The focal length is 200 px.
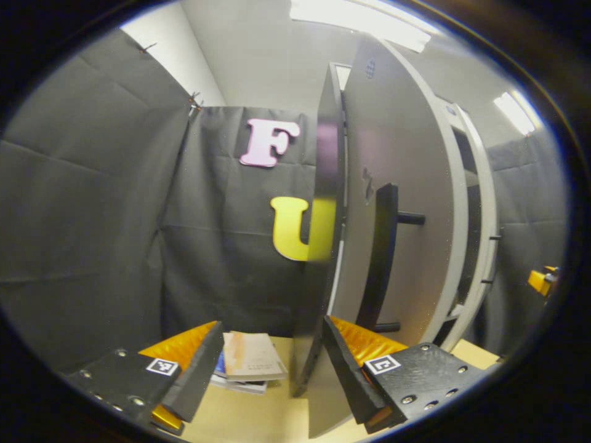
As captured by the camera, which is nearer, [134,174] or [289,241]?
[134,174]

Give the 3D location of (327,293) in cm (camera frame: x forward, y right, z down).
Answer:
(31.2, 5.7, 13.7)

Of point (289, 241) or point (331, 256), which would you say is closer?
point (331, 256)

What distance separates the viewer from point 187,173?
31.78 inches

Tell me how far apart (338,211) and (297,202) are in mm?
580

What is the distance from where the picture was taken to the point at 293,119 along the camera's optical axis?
95.9cm

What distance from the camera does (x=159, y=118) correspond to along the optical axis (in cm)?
62.7

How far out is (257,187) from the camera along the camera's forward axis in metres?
0.88

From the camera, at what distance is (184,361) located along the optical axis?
0.216 ft

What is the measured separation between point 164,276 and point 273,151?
2.892ft

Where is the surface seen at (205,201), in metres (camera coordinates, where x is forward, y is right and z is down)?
(0.822, -0.406, -0.106)

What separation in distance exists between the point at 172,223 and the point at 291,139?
2.450ft

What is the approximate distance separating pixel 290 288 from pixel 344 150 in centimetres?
74.6

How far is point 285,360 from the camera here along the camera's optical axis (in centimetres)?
60.1

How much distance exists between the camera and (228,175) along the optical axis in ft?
2.81

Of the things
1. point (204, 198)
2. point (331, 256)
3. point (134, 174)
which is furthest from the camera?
point (204, 198)

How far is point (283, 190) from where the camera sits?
0.91m

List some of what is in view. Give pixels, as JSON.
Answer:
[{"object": "light wooden table", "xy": [242, 418]}, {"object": "black bar handle", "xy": [383, 258]}]
